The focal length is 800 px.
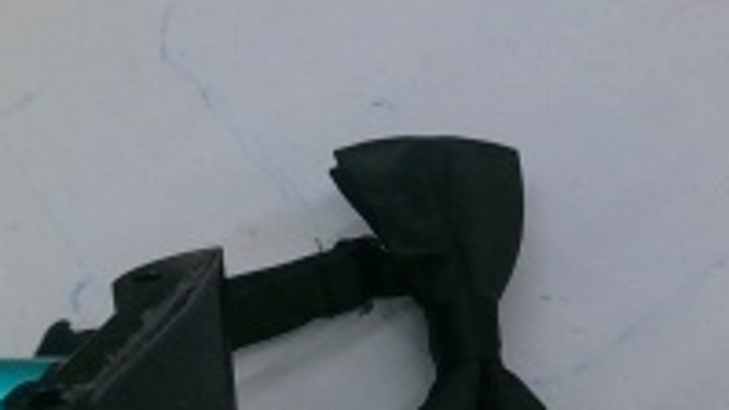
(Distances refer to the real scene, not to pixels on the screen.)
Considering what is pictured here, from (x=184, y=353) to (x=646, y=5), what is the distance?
0.638 feet

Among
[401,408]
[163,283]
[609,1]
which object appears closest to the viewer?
[163,283]

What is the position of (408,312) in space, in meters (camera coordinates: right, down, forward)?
(0.011, 0.026, 0.191)

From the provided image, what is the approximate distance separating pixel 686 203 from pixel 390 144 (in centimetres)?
7.7

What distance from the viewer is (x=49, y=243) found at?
0.706ft

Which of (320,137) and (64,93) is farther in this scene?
(64,93)

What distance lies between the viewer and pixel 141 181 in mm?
222

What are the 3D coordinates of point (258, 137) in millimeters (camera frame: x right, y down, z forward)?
(-29, -18, 226)

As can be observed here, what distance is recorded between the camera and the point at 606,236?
0.640 feet

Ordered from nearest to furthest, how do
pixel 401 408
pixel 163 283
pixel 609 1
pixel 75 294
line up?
1. pixel 163 283
2. pixel 401 408
3. pixel 75 294
4. pixel 609 1

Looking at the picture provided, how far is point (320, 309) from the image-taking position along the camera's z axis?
0.616 ft

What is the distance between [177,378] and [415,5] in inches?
7.13

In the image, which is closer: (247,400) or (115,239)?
(247,400)

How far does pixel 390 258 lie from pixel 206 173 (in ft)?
0.214

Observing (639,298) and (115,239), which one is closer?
(639,298)

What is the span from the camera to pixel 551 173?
207mm

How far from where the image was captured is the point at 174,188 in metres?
0.220

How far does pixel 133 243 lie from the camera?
0.212 metres

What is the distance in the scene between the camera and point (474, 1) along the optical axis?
243mm

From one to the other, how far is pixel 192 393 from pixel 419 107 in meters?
0.147

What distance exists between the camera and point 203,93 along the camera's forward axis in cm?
23.7

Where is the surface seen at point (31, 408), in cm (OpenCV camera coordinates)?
(-2.8, 1.7, 6.8)

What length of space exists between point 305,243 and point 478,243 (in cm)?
4.7
